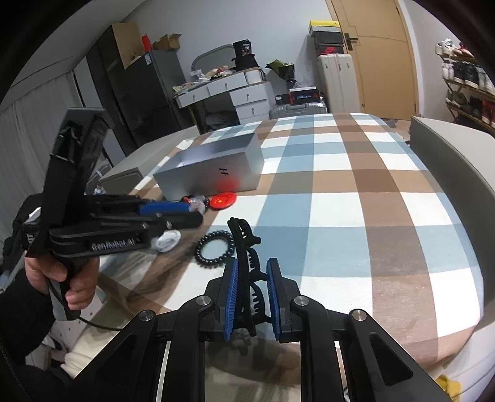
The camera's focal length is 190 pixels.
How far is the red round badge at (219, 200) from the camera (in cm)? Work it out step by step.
Actual size ≈ 4.0 cm
Endpoints: (210, 202), (236, 199)
Size in pixels = sqrt((236 - 210)^2 + (202 - 199)^2) = 26 px
Distance from the camera = focal length * actual size / size in pixels = 190 * 4.0 / 26 = 29.2 cm
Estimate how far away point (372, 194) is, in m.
0.21
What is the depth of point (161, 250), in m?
0.24
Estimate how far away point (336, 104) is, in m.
1.32
